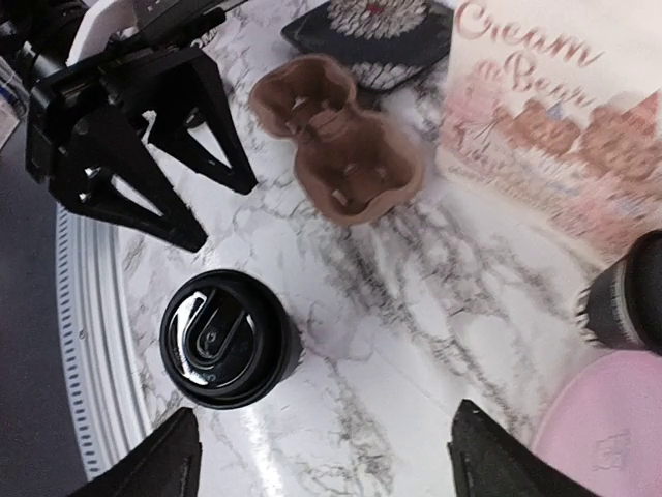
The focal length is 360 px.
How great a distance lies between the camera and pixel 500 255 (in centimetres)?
30.0

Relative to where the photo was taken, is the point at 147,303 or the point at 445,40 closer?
the point at 147,303

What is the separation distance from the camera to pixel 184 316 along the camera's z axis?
0.20m

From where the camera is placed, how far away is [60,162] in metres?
0.13

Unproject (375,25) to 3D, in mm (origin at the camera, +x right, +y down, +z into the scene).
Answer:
(71, -293, 409)

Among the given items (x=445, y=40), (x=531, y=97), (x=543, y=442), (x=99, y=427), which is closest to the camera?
(x=531, y=97)

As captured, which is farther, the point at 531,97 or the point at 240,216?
the point at 240,216

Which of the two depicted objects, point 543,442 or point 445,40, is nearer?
point 543,442

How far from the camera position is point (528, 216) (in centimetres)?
29.7

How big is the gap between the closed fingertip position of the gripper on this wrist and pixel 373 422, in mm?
211

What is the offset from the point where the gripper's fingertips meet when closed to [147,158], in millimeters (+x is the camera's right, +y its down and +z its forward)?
(-74, -88, 39)

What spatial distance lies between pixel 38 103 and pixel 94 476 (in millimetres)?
409

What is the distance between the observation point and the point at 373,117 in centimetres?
31.9

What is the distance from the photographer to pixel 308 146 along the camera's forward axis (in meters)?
0.33

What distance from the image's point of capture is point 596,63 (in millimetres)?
132

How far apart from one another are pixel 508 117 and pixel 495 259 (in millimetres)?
136

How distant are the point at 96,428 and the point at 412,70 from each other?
546mm

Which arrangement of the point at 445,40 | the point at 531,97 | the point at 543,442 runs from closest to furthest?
1. the point at 531,97
2. the point at 543,442
3. the point at 445,40

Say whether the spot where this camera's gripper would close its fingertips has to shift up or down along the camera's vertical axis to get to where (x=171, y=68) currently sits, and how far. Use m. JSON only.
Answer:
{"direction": "up", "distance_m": 0.139}

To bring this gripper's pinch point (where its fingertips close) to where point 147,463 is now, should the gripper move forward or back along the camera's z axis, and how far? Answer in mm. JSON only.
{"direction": "back", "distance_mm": 32}

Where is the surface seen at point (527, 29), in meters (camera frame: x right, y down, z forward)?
(0.110, -0.117, 0.146)

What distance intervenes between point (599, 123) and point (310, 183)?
0.23 metres

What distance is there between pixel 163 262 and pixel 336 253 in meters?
0.19

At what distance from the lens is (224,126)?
0.18m

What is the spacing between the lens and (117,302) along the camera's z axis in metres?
0.36

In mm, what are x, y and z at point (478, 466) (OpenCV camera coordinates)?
(40, 56, 73)

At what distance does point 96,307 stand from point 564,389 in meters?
0.49
